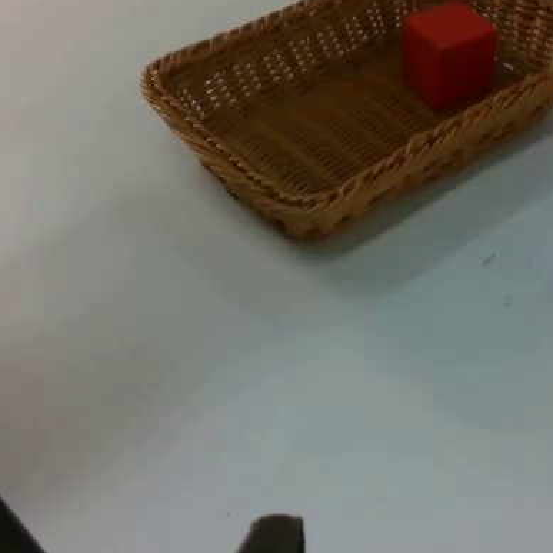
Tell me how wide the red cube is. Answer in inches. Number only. 2.6
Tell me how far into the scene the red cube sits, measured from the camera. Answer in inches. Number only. 24.1
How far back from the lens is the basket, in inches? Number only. 26.2
